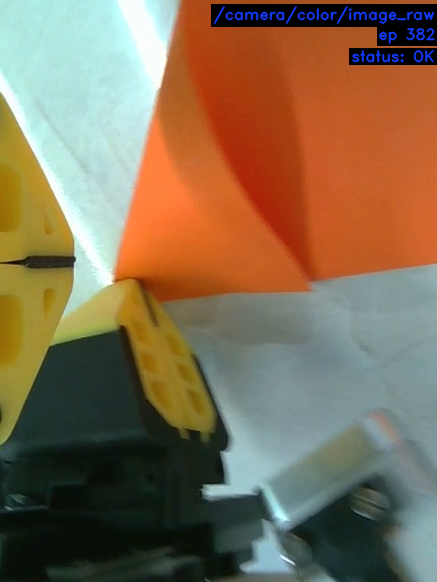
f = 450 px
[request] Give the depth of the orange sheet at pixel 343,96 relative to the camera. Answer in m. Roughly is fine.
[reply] About 0.11 m.
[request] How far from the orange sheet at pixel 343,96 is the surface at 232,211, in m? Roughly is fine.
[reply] About 0.05 m.
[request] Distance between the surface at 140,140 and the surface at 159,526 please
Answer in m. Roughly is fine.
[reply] About 0.11 m.
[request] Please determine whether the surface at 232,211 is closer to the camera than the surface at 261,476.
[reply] Yes.
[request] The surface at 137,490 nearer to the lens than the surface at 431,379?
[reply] Yes.
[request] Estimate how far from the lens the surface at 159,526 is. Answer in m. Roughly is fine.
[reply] About 0.12 m.
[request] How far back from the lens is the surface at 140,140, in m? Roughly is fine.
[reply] About 0.13 m.
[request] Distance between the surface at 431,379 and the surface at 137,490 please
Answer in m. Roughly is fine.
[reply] About 0.11 m.
